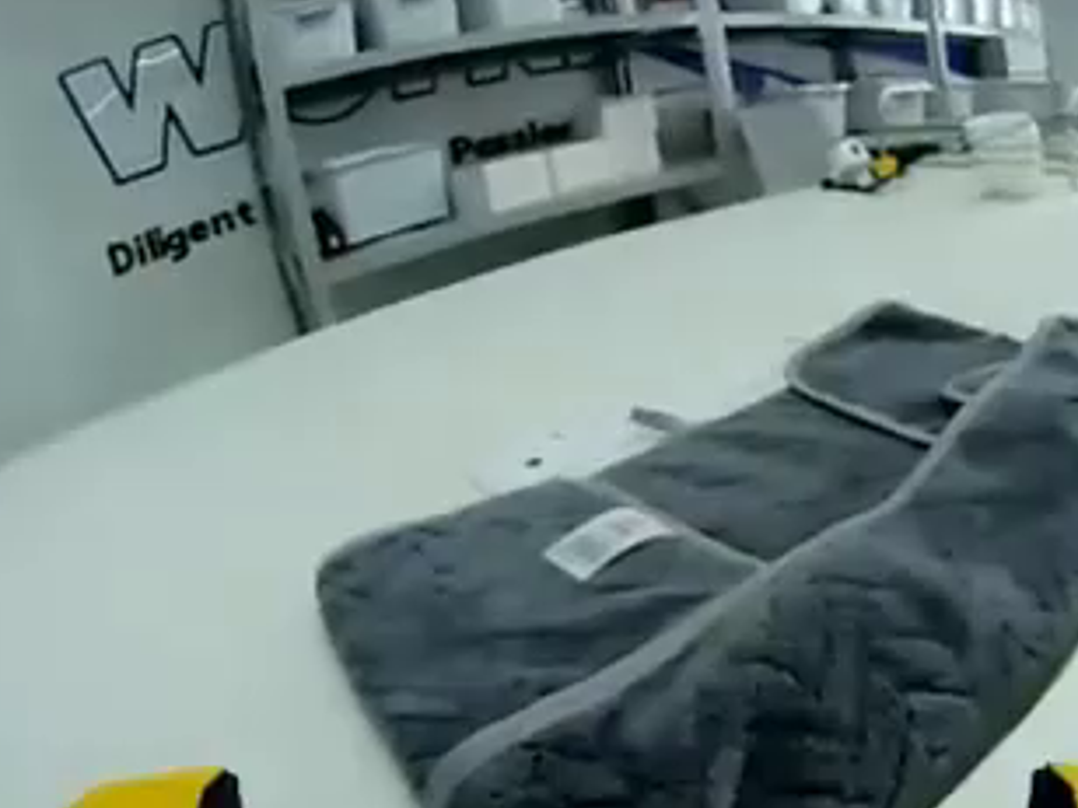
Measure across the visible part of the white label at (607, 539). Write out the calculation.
Real span ≈ 5.0 cm
Edge pixels: (556, 565), (656, 515)
Apparent span = √((656 - 556)² + (565 - 515)²) = 112 px
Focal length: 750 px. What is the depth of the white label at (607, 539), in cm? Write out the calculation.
Depth = focal length × real span / apparent span = 750 × 5.0 / 112 = 33.5 cm
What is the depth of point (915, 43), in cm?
369.4
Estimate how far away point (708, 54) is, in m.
2.310
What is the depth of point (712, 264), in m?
0.818
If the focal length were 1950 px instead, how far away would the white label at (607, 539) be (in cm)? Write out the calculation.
Depth = focal length × real span / apparent span = 1950 × 5.0 / 112 = 87.1 cm
